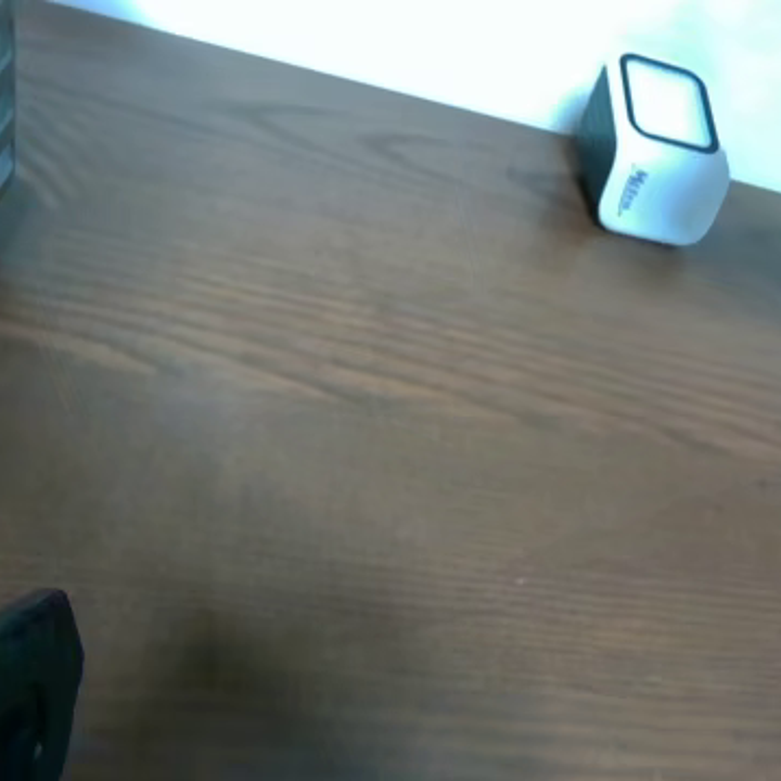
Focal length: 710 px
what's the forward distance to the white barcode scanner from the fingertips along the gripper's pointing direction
About 0.406 metres, forward only.
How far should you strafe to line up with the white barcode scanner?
Maybe 0.126 metres to the right.
